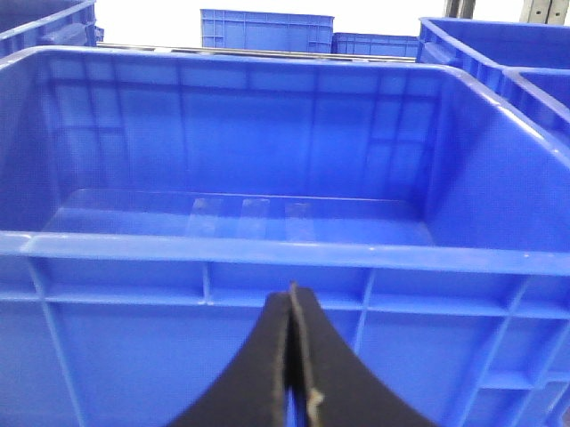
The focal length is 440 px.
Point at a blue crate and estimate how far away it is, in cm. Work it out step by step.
Location: (226, 28)
Edges: (201, 28), (331, 34)
Apparent span = √((331 - 201)² + (34 - 28)²) = 130 px
Physical span ≈ 35.0 cm
Distance from the camera = focal length · physical span / apparent span = 440 · 35.0 / 130 = 118.5 cm
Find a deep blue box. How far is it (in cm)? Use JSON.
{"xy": [349, 44], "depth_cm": 139.8}
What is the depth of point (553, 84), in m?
0.44
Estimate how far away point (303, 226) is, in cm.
45.1
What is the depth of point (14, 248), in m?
0.15
